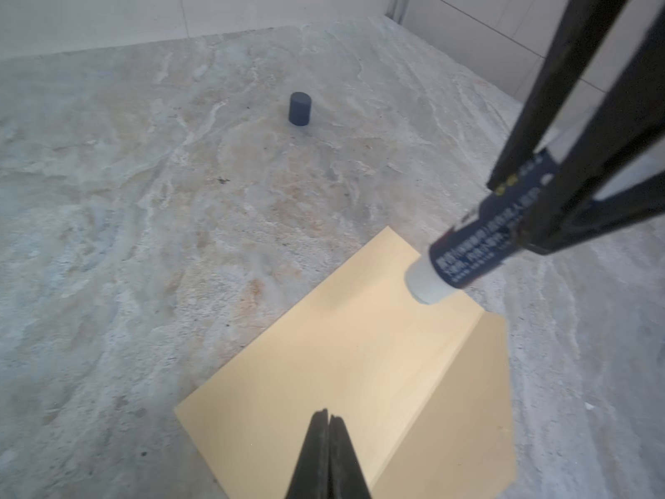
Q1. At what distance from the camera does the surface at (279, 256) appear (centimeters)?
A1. 23.4 centimeters

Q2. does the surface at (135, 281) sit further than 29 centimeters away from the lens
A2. no

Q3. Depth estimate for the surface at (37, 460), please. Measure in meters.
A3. 0.134 meters

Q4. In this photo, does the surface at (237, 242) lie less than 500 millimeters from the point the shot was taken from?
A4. yes

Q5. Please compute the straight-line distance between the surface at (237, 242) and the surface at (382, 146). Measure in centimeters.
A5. 21.7 centimeters

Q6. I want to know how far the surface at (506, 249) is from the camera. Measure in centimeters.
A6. 11.1 centimeters

